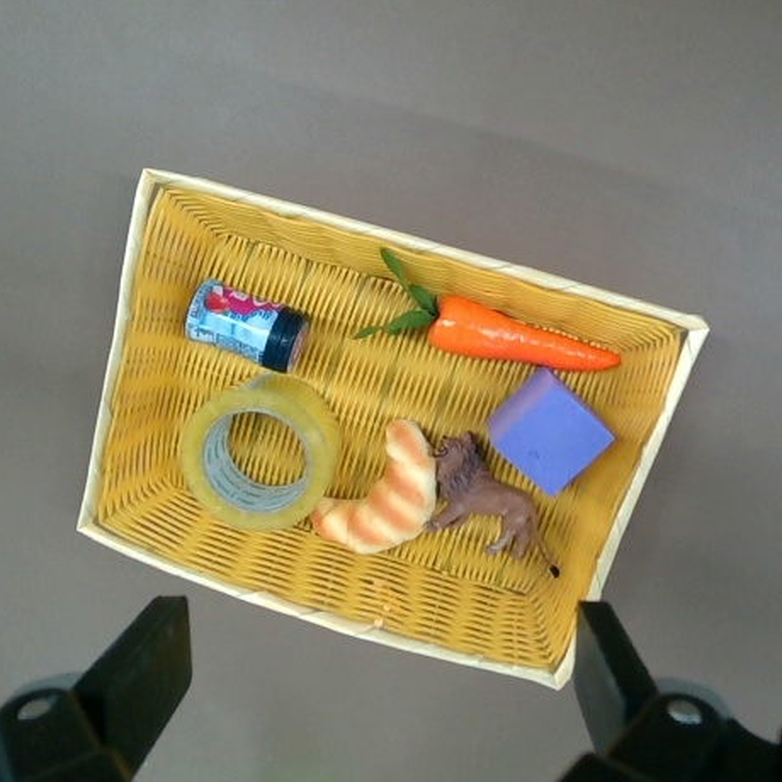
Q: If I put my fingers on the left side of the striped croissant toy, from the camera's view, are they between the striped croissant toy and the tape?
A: yes
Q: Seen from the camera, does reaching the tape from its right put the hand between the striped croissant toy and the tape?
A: yes
